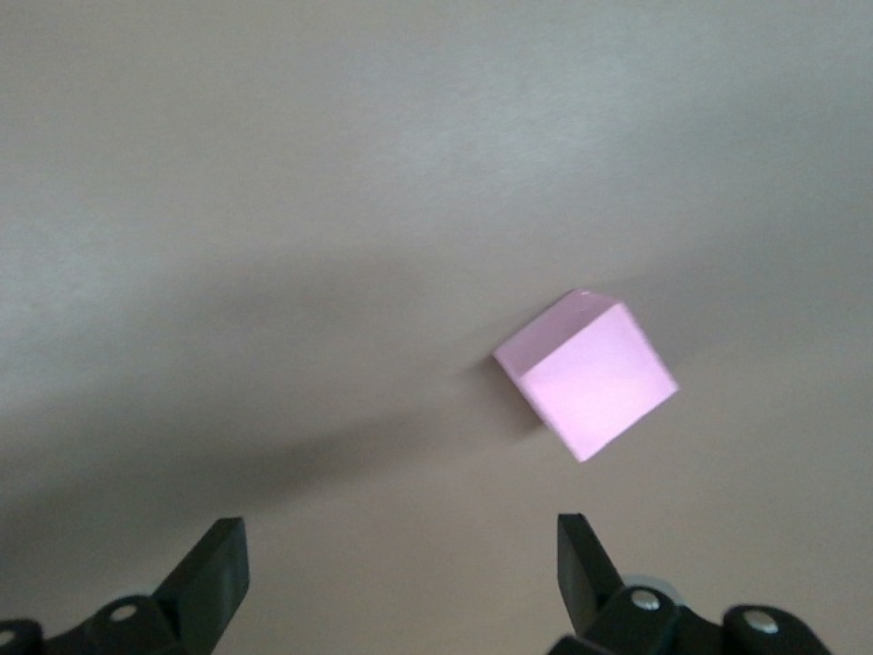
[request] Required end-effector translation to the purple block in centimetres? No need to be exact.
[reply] Approximately 8 centimetres to the right, 3 centimetres up and 11 centimetres forward.
